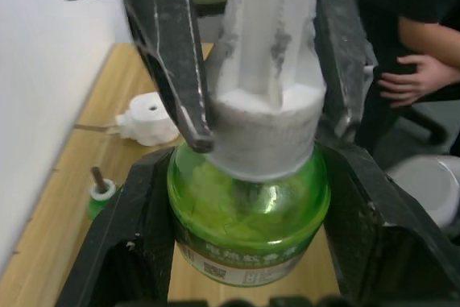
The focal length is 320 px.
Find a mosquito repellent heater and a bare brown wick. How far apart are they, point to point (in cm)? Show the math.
Mosquito repellent heater: pixel (151, 118), depth ≈ 34.2 cm
Bare brown wick: pixel (99, 190), depth ≈ 26.1 cm
Offset across the image ≈ 6.8 cm
Depth offset = 34.2 - 26.1 = 8.1 cm
Distance = √(offset across the image² + depth offset²) = √(6.8² + 8.1²) = 10.6 cm
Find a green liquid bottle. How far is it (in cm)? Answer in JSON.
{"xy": [247, 221], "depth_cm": 6.8}
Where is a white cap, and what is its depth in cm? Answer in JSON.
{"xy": [271, 60], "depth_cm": 5.5}
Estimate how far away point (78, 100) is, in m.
0.413
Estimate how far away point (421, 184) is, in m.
0.338
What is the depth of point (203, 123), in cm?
5.8
